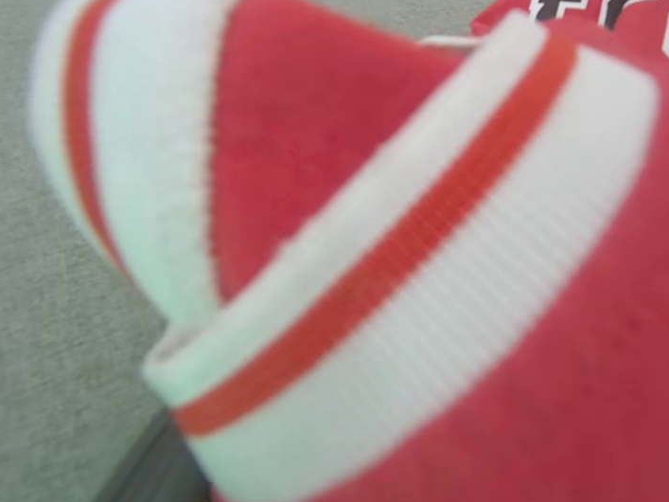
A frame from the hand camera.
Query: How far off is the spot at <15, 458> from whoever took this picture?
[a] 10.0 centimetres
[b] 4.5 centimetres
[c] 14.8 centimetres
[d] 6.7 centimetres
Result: a
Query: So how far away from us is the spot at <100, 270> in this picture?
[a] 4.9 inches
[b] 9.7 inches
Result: a
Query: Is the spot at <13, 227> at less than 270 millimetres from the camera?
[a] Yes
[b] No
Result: a
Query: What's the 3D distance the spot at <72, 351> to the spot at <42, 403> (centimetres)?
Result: 1.2 centimetres
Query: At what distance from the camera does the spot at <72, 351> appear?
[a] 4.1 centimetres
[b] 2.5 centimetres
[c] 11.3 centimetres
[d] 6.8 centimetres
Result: c
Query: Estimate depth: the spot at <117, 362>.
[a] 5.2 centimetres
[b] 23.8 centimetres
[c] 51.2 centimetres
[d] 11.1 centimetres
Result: d
